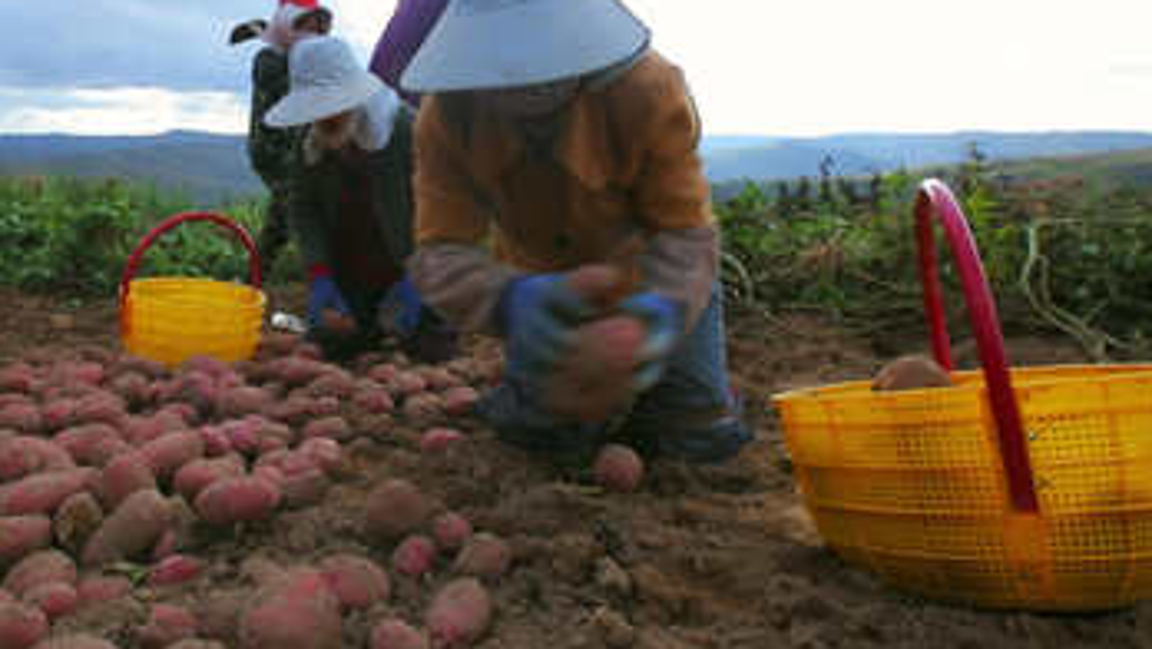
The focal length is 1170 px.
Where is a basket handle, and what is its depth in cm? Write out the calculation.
Position in the image: (981, 332)
Edge pixels: (925, 180), (1034, 511)
Size in pixels = √((1034 − 925)² + (511 − 180)²) = 348 px
Real size ≈ 34.4 cm
Depth = focal length × real size / size in pixels = 1170 × 34.4 / 348 = 115.7 cm
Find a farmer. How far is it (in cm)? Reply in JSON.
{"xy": [564, 190], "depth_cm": 171.6}
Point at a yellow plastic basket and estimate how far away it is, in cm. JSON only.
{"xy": [1014, 468], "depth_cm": 116.4}
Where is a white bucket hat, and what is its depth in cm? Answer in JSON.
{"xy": [521, 8], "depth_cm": 145.9}
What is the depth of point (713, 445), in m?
1.864
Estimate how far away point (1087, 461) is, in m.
1.199
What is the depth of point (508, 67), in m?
1.401
